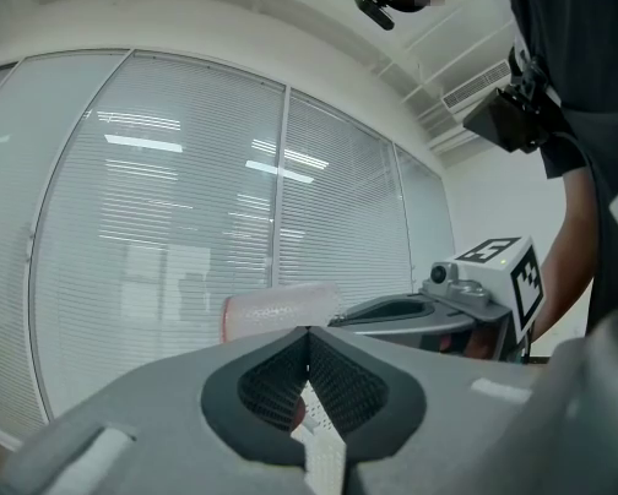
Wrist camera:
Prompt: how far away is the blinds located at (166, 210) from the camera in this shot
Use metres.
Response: 0.64 metres

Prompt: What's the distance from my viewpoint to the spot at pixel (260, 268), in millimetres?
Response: 804 millimetres

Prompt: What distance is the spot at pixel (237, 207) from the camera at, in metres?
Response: 0.79 metres

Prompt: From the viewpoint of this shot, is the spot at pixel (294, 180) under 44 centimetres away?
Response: no

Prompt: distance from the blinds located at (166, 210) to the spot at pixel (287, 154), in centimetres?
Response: 67 centimetres

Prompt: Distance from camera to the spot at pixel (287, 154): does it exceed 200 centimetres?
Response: no

